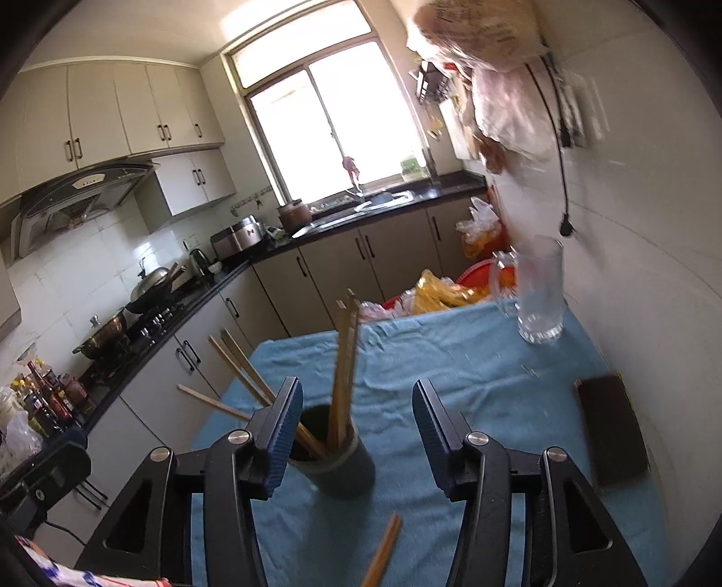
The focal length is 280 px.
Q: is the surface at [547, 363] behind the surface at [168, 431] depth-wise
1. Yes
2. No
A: 2.
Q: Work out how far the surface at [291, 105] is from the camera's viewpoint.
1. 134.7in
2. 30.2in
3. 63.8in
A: 3.
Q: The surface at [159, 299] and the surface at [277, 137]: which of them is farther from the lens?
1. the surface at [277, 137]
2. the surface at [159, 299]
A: 1.
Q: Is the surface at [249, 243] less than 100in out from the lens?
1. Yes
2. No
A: 1.
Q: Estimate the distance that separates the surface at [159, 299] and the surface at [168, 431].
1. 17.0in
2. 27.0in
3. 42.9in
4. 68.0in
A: 2.
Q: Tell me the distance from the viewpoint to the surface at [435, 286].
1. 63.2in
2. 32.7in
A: 2.
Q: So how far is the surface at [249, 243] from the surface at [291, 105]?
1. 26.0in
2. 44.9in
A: 2.
